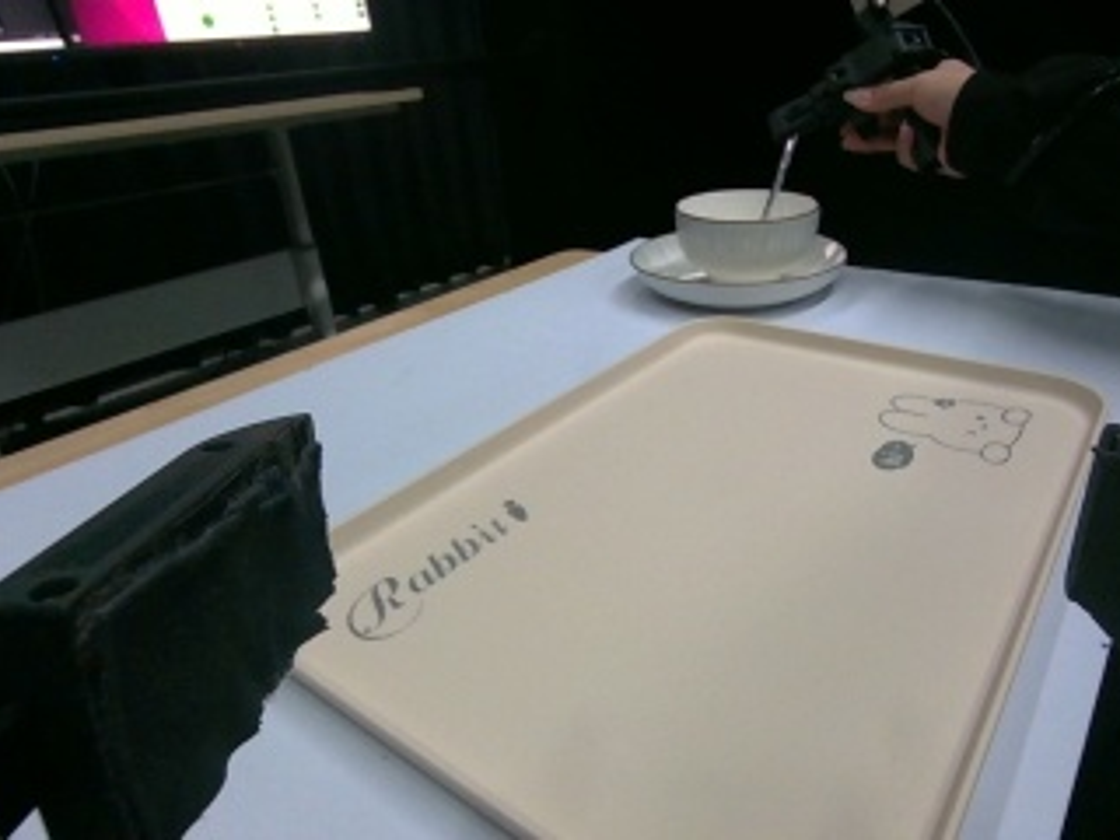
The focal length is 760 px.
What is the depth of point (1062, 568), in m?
0.302
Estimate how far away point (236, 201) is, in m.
1.914
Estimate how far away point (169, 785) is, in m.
0.064
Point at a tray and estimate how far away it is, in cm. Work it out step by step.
Position in the image: (680, 614)
Opposite edges: (344, 523), (1019, 649)
Span in pixels = sqrt((1019 - 344)**2 + (649 - 523)**2) = 687 px
Actual span ~ 27.9 cm
Distance = focal length * actual span / span in pixels = 760 * 27.9 / 687 = 30.9 cm
